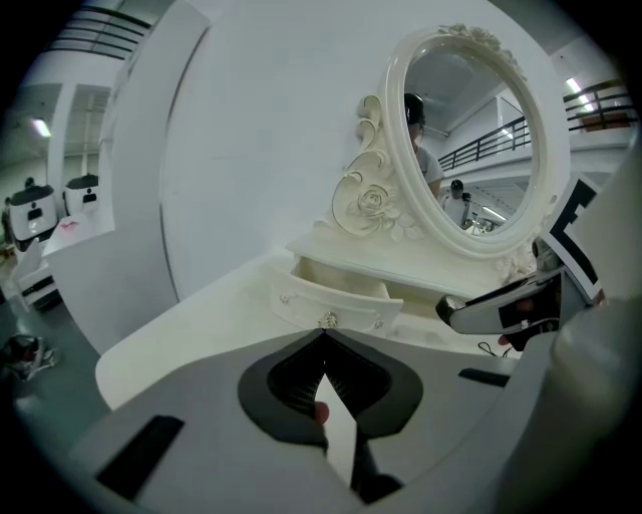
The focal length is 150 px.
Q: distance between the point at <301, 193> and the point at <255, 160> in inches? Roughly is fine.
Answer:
Approx. 7 inches
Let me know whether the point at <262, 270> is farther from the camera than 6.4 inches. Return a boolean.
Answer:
True
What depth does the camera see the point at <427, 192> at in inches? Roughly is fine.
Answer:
Approx. 10 inches
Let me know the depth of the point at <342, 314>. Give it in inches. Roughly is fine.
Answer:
Approx. 7 inches
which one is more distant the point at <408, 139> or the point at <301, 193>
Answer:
The point at <301, 193>
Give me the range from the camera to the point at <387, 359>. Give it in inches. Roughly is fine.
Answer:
Approx. 2 inches
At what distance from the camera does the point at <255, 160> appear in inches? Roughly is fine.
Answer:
Approx. 14 inches
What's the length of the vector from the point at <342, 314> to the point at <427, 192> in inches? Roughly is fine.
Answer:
Approx. 11 inches
